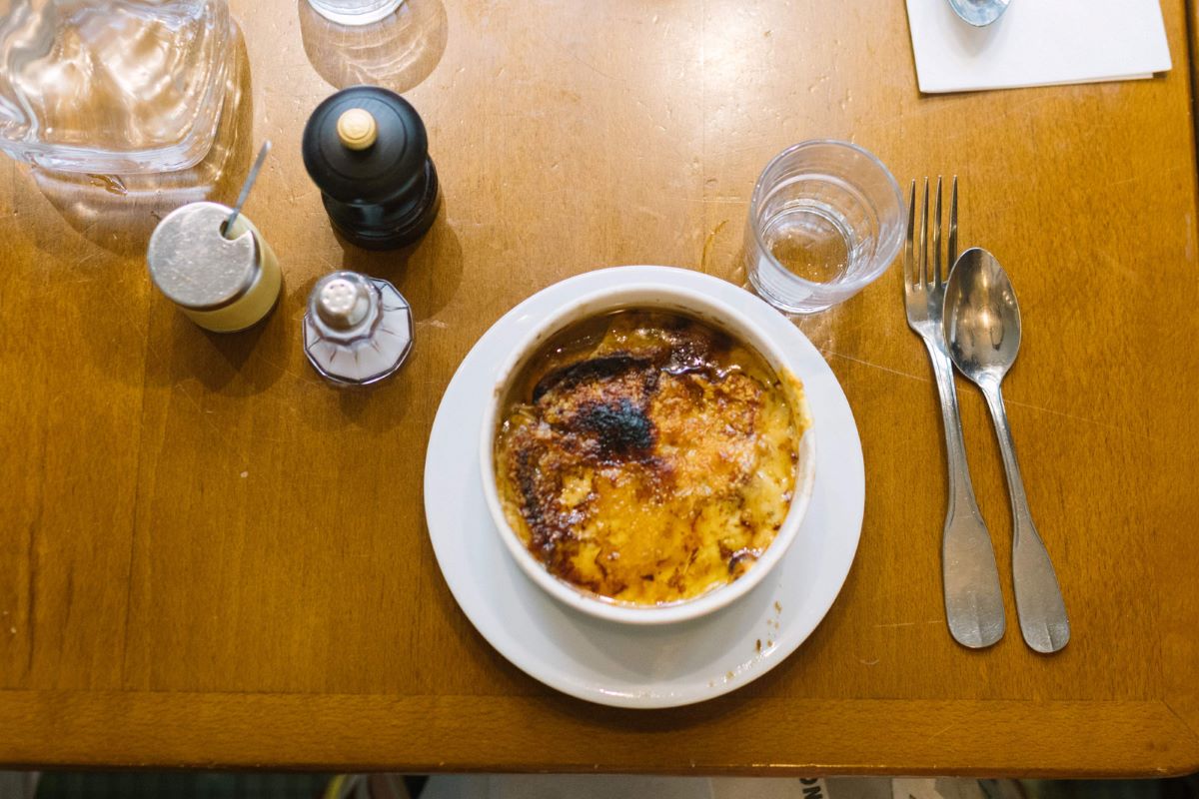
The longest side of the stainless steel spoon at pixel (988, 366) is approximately 180 mm.
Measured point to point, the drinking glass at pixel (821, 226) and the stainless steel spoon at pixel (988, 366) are 97 mm apart.
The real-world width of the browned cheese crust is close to 120 mm.
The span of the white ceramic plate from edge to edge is 178 mm.
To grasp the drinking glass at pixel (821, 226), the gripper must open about 70 mm.
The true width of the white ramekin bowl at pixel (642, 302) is 127 mm.
